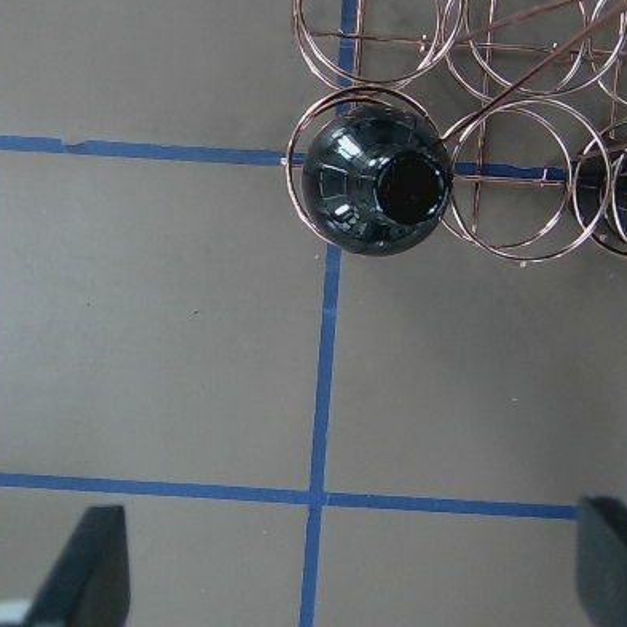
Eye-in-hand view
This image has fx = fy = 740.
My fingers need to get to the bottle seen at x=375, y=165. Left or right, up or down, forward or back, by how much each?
right: 1.7 cm / up: 7.7 cm / forward: 10.7 cm
